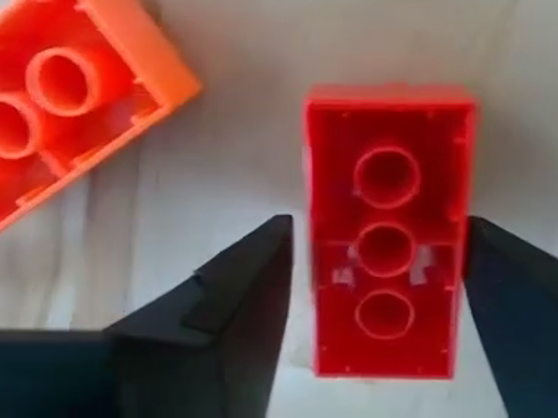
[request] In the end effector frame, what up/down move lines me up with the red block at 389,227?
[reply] Up by 11 mm
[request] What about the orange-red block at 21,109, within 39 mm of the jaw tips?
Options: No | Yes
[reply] No
